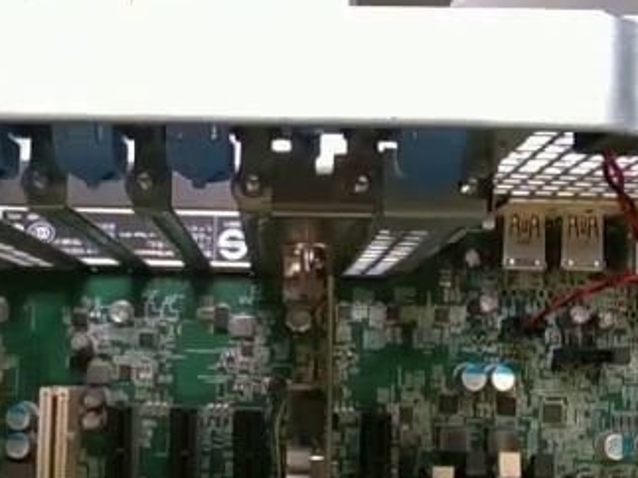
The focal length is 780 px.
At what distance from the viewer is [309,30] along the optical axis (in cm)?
11.0

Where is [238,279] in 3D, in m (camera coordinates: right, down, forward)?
(-0.027, 0.014, 0.257)

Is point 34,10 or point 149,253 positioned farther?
point 149,253

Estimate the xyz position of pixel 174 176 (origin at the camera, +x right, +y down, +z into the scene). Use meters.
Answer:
(-0.028, -0.012, 0.150)

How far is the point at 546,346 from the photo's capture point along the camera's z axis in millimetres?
259

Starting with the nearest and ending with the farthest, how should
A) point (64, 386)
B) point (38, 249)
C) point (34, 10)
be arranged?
point (34, 10) < point (38, 249) < point (64, 386)

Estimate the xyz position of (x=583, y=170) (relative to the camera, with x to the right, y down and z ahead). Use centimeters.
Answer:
(6.5, -1.6, 20.0)

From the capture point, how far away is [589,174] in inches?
8.03

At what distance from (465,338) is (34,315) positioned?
0.468ft

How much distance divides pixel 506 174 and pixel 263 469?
0.383 ft

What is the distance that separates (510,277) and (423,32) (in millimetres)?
162

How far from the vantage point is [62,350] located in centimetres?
24.9

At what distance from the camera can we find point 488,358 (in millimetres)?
257

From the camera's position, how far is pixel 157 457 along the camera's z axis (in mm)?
245

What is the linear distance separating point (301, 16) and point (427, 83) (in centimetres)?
2.0

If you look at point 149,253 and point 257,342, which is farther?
point 257,342

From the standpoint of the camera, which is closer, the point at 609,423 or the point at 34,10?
the point at 34,10

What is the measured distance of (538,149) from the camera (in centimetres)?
18.5

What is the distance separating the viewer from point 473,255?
0.820ft

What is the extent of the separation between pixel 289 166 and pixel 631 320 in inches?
6.28

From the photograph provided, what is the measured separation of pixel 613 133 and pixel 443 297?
151 millimetres

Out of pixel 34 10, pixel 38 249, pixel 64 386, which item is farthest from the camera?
pixel 64 386

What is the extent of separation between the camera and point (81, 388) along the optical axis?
24.5cm
